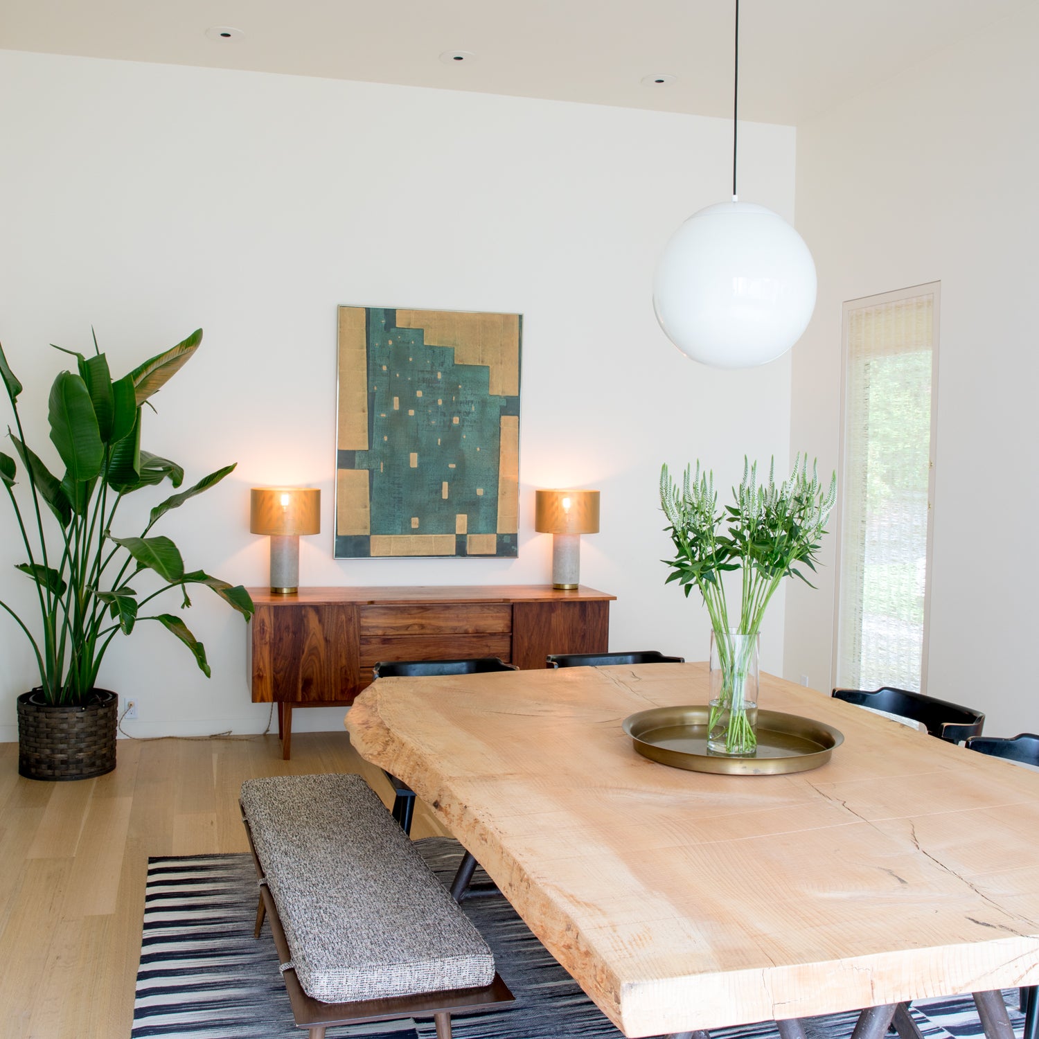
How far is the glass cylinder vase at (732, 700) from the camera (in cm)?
242.4
